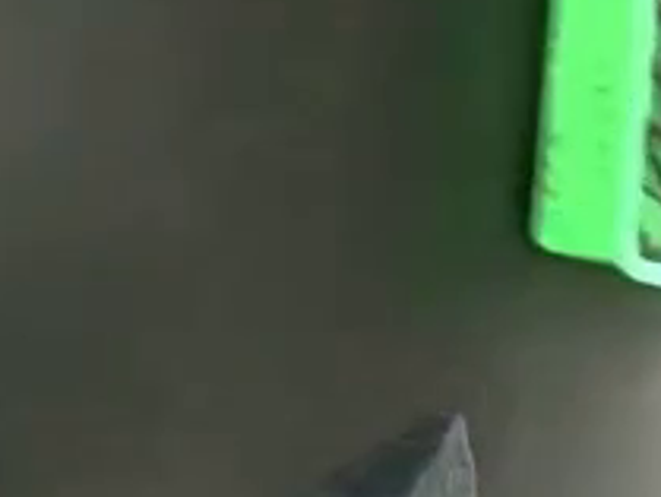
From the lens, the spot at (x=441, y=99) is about 11 in away.
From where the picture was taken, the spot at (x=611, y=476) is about 11 in away.
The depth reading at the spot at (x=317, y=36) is 10 in.
